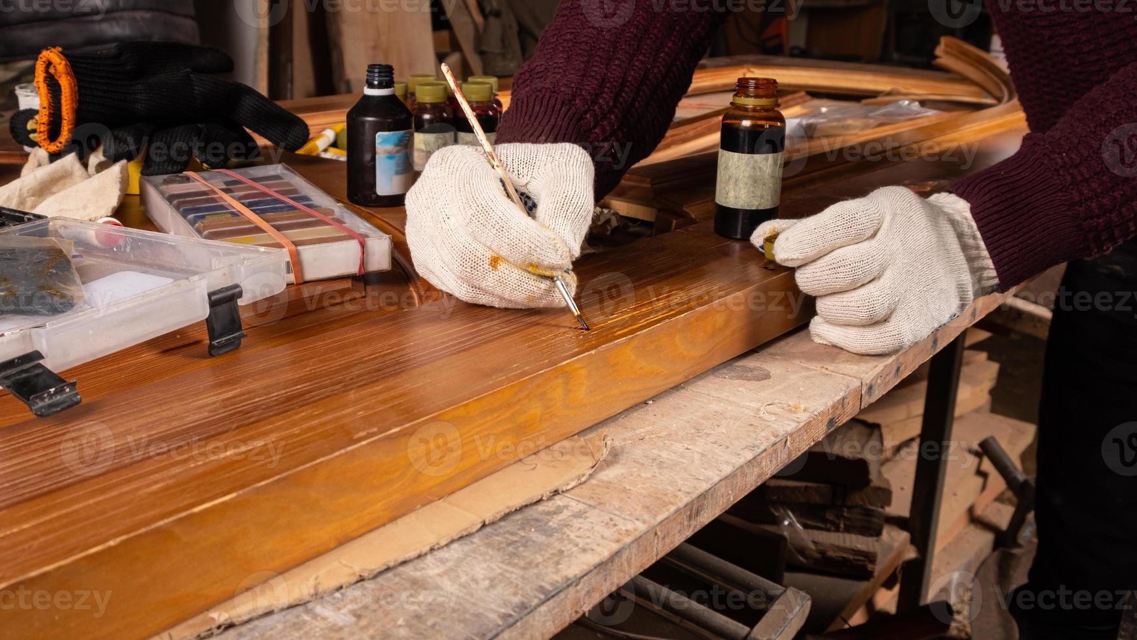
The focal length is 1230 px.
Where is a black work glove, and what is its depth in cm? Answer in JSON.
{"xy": [167, 108], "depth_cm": 99.4}
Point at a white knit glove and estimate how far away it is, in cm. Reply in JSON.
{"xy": [885, 266], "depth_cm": 80.0}
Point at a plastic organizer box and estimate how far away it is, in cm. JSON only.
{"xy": [282, 215], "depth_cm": 85.8}
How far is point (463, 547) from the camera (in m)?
0.658
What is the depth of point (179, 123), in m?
1.016
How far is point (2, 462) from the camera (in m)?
0.621
